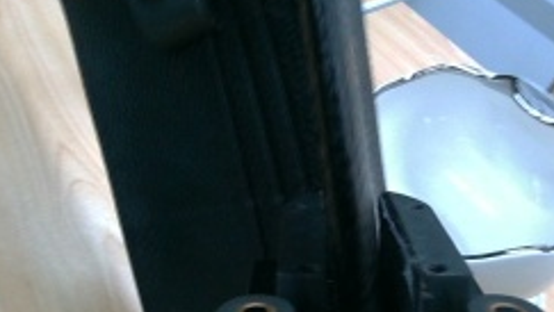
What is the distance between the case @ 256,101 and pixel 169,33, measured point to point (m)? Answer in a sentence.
That's roughly 0.023 meters.
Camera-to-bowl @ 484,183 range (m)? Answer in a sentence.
It's roughly 0.292 meters from the lens.
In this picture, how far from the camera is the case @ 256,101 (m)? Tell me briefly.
0.115 meters or so.
